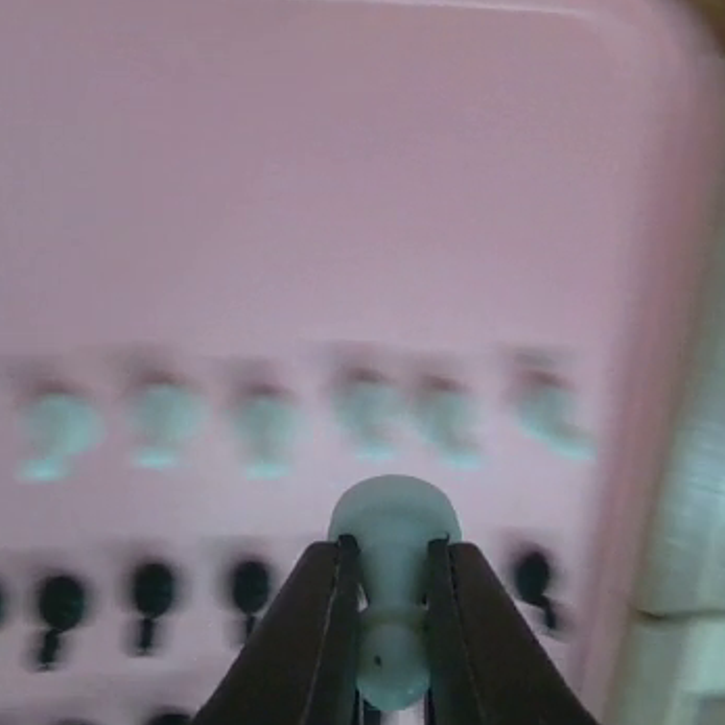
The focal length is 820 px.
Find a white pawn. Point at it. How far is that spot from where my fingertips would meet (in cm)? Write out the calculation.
Where the fingertips would meet: at (395, 591), depth: about 9.5 cm
White pawn: at (393, 512), depth: about 9.5 cm
Forward = object depth - fingertip depth = 9.5 - 9.5 = 0.0 cm
Right of the fingertips: about 0.0 cm
Down from the fingertips: about -0.9 cm
Total distance = sqrt(forward^2 + right^2 + down^2) = sqrt(0.0^2 + 0.0^2 + (-0.9)^2) = 0.9 cm
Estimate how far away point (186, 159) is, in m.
0.180
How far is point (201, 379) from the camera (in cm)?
20.0
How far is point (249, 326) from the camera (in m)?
0.197
